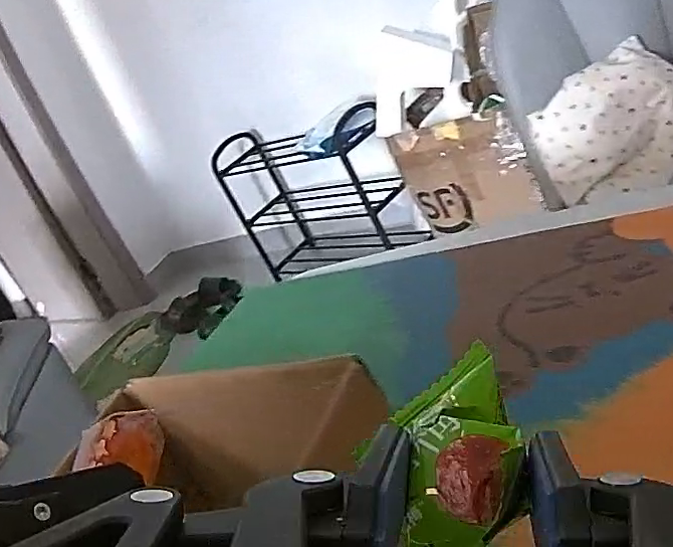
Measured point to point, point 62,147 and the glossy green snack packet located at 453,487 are 305 cm apart.
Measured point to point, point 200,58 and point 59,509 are 253 cm apart.
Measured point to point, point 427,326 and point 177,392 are 20 cm apart.
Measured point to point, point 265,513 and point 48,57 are 305 cm apart.
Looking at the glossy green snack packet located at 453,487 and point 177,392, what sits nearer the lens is the glossy green snack packet located at 453,487.
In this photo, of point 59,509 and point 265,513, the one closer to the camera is point 265,513.
